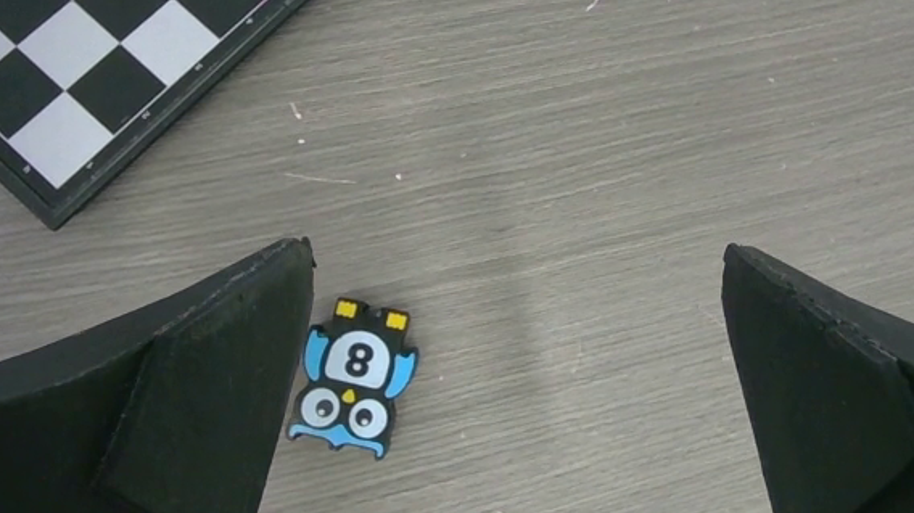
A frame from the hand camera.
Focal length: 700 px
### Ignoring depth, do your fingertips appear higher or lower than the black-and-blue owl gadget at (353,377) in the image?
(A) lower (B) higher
B

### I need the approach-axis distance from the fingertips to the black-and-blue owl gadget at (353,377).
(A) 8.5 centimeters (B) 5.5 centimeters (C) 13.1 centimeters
B

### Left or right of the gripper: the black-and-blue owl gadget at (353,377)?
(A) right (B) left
B

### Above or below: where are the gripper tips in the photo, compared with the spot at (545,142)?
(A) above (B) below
B

